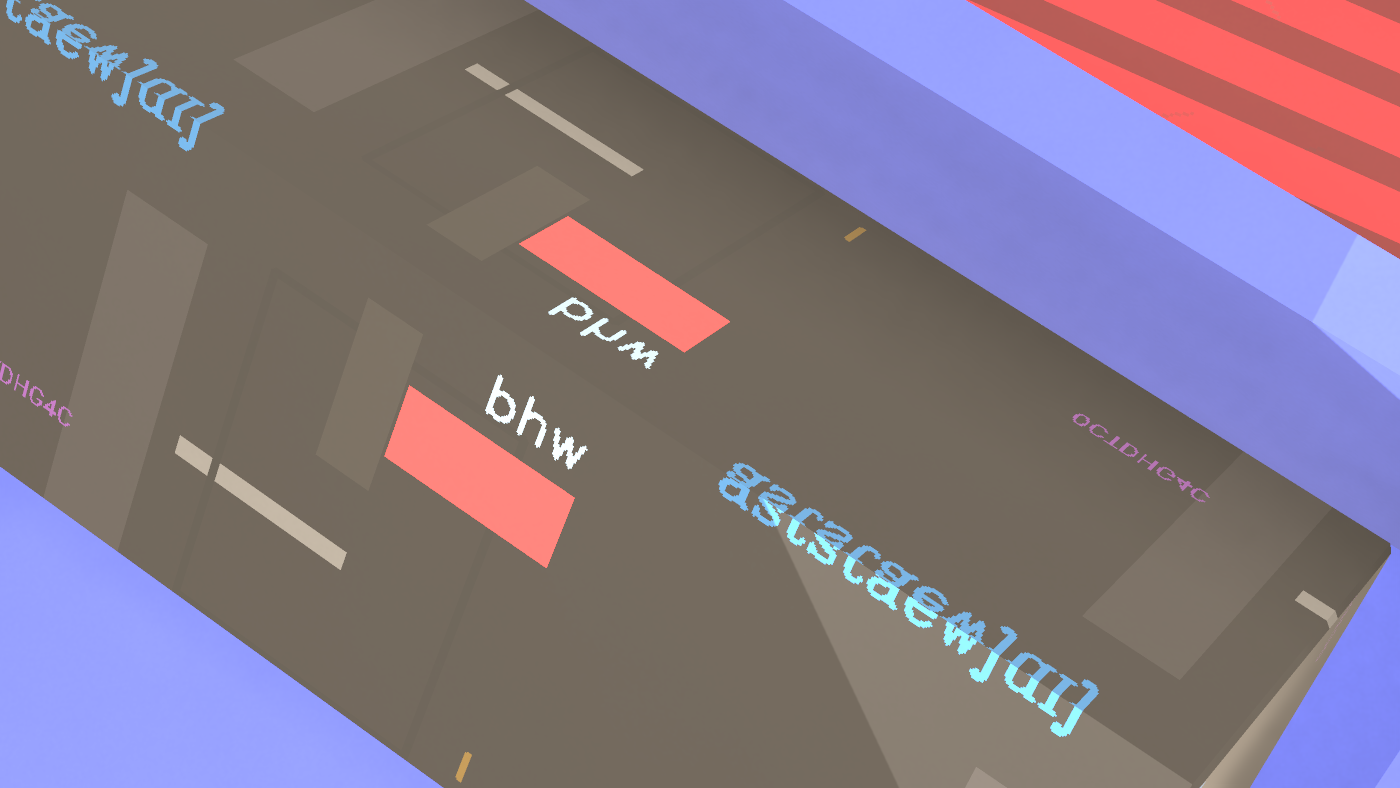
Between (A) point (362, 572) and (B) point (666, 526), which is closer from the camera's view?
(B) point (666, 526)

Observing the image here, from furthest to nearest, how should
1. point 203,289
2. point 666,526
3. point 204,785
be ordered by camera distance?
point 204,785 → point 203,289 → point 666,526

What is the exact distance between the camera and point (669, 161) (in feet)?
1.397

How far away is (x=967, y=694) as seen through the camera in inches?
14.30

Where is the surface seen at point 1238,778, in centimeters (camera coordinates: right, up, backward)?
(7.1, -5.1, -40.1)

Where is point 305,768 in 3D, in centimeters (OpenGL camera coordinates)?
(-6.1, -5.8, -46.9)

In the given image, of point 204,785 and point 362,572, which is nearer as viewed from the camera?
point 362,572

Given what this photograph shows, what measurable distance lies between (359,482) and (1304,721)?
150mm

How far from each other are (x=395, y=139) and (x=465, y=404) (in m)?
0.042

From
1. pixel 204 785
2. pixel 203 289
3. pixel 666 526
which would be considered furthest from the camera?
pixel 204 785

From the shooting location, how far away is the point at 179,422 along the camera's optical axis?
41.4 centimetres

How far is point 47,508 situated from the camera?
0.488m

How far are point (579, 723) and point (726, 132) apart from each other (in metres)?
0.093

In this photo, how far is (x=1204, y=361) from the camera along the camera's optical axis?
440 millimetres

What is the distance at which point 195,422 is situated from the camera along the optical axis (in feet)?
1.354

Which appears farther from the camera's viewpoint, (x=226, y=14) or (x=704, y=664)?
(x=226, y=14)

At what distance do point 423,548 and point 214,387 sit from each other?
3.7 centimetres

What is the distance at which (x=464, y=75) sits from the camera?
42.6cm

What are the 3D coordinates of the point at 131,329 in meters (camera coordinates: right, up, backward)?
(-0.078, 0.009, -0.413)

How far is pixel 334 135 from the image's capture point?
402mm

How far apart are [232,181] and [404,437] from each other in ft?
0.132

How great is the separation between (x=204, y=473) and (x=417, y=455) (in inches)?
1.48

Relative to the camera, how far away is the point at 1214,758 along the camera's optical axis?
35.7 cm
